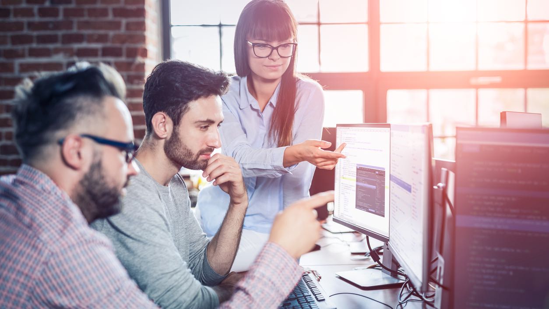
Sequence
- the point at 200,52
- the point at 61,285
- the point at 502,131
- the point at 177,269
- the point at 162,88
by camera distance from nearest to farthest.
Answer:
the point at 61,285
the point at 502,131
the point at 177,269
the point at 162,88
the point at 200,52

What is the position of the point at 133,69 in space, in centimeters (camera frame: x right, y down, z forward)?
(-89, -54, 255)

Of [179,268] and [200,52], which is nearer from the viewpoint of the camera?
[179,268]

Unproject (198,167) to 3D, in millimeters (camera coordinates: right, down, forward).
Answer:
(-258, 43, 1368)

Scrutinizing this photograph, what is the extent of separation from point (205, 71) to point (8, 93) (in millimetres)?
1858

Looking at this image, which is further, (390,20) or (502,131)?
(390,20)

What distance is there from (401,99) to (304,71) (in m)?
0.80

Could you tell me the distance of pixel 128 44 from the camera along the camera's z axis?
2545 mm

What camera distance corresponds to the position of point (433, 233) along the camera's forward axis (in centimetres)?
100

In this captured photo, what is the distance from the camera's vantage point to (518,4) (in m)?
3.18

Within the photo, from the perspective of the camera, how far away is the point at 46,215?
0.71 metres

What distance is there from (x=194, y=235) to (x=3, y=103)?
6.06 feet

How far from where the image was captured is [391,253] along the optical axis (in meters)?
1.44

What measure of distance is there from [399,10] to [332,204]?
168cm

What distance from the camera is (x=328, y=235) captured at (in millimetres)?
2039

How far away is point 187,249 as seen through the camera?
1442 millimetres

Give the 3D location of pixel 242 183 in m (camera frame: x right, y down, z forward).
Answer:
(-0.12, 0.10, 1.45)

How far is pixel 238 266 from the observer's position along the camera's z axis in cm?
157

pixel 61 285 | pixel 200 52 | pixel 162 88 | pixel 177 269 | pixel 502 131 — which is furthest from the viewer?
pixel 200 52

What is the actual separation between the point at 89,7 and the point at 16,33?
0.48 meters

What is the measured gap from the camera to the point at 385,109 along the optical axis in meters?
3.15

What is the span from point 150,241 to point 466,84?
285cm

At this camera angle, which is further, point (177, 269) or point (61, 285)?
point (177, 269)
